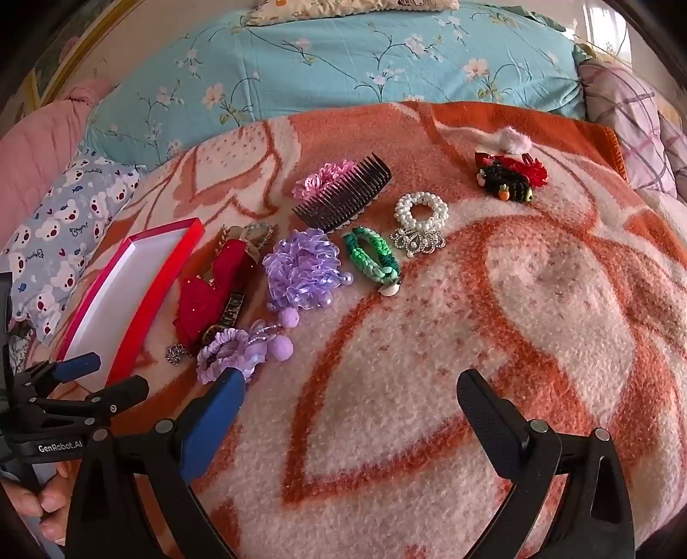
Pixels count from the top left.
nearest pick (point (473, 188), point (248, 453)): point (248, 453)
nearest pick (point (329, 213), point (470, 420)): point (470, 420)
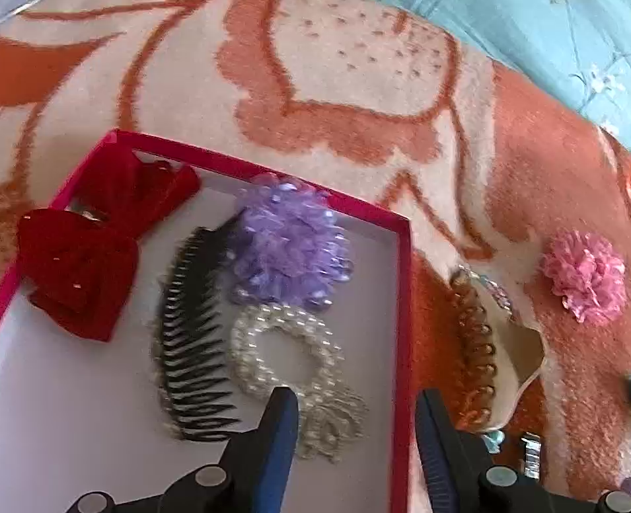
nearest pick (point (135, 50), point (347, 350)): point (347, 350)
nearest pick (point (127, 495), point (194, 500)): point (194, 500)
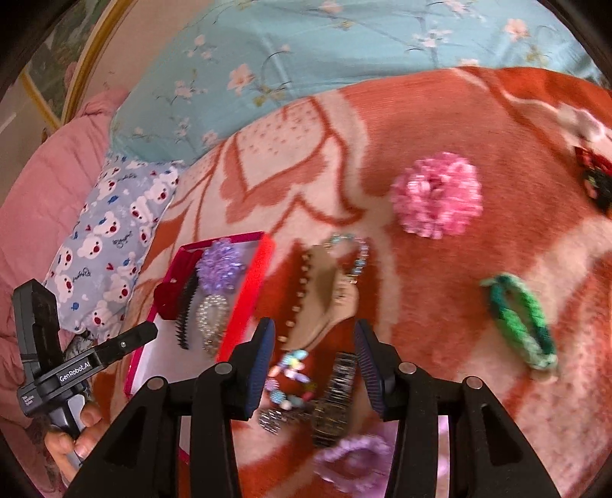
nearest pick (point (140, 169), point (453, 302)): point (453, 302)
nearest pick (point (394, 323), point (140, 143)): point (394, 323)
